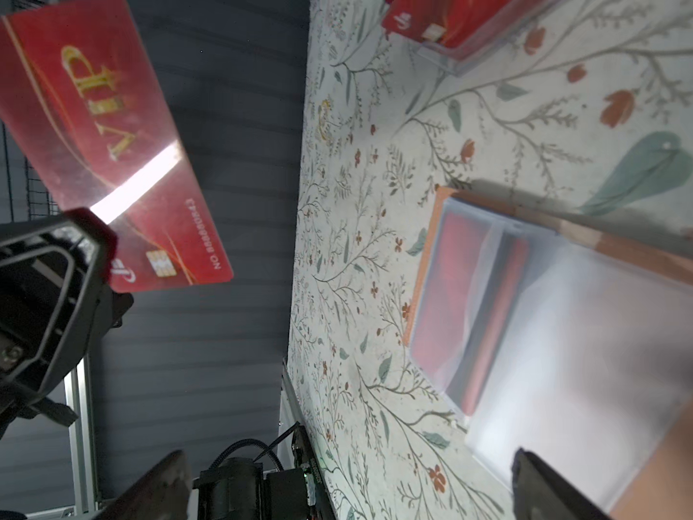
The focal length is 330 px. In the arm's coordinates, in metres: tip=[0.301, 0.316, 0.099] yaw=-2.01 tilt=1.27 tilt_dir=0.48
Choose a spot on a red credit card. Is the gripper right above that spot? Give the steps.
Red credit card: pixel (58, 63)
Spot straight below the gripper: (549, 435)
Error right in the image ≈ -0.015 m
Error up in the image ≈ 0.109 m
Image right, in the arm's axes = (cos(yaw), sin(yaw)) = (cos(-2.01), sin(-2.01)) = (-0.425, -0.905)
Image up, in the arm's axes = (-sin(yaw), cos(yaw)) = (0.905, -0.425)
Move = error right × image right + error up × image up = -0.015 × (-0.425, -0.905) + 0.109 × (0.905, -0.425) = (0.105, -0.033) m
Goal = tip + move = (0.301, 0.316) + (0.105, -0.033) = (0.406, 0.283) m
Length of the move = √(0.105² + (-0.033)²) = 0.110 m
Lined up (within 0.02 m)? 0.110 ≥ 0.02, so no
